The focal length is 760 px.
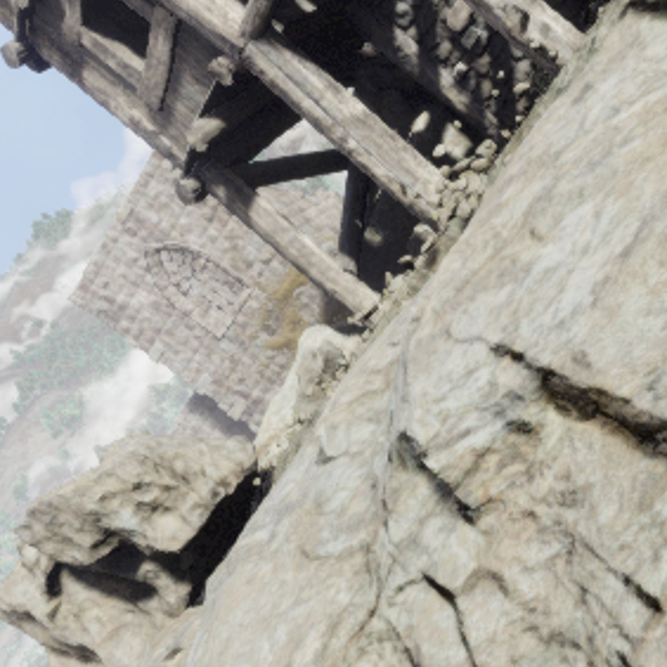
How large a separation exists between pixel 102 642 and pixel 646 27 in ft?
26.4

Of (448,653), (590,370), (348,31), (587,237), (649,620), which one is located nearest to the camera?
(649,620)

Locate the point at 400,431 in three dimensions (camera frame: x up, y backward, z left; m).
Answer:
(-0.61, -4.88, -0.45)

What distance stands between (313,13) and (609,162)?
5.97 m

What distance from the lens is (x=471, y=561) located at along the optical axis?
14.3 feet

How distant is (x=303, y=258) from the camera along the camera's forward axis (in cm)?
1021

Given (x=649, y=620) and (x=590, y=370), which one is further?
(x=590, y=370)

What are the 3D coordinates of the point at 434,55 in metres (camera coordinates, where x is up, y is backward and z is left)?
(3.67, -9.61, -1.33)

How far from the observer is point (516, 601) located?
13.2 ft

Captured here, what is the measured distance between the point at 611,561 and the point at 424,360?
182cm

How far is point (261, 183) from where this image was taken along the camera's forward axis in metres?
10.7

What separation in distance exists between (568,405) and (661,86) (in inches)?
79.9

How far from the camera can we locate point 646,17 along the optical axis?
4.65 metres

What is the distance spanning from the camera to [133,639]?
28.5ft

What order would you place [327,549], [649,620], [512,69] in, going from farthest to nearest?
[512,69] → [327,549] → [649,620]

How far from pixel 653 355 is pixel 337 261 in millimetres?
7260

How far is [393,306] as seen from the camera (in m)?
7.04

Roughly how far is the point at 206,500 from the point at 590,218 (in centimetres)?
485

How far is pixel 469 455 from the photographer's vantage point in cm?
436

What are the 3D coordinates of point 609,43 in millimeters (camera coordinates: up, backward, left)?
(2048, -4951, -1938)

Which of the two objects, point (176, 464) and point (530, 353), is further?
point (176, 464)

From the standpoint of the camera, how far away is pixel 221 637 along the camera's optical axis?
6.08m

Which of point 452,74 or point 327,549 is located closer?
point 327,549
